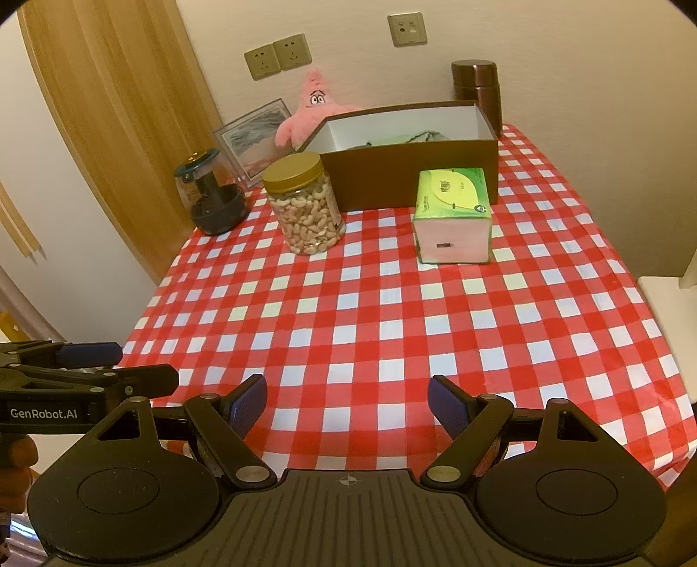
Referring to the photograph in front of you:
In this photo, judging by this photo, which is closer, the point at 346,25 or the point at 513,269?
the point at 513,269

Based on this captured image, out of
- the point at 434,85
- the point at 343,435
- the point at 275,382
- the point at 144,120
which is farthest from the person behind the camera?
the point at 434,85

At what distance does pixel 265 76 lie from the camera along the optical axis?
705mm

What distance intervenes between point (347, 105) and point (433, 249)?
0.579m

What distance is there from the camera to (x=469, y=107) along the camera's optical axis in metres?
0.571

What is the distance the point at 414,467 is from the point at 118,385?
241mm

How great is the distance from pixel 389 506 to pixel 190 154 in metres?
0.839

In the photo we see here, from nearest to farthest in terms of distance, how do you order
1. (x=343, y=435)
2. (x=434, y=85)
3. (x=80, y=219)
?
(x=343, y=435)
(x=80, y=219)
(x=434, y=85)

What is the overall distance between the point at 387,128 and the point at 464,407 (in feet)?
2.291

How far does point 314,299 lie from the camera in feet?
1.458

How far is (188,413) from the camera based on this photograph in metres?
0.080

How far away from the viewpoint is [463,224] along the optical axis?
371 mm

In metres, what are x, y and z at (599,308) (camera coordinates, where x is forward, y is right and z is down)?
(0.309, 0.306, 0.009)

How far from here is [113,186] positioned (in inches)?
18.06

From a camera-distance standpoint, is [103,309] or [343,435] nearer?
[343,435]

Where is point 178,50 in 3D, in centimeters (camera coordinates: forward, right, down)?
(56.9, -43.3, -64.5)

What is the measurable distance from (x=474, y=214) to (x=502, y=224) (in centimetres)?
13.3

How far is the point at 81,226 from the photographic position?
485 mm

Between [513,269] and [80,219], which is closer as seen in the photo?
[513,269]

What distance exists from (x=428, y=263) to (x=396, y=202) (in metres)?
0.154

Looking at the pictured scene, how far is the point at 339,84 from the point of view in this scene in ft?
2.344

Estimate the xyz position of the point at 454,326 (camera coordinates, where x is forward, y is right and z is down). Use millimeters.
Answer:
(356, 121, 29)

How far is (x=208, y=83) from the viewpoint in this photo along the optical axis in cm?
71.4
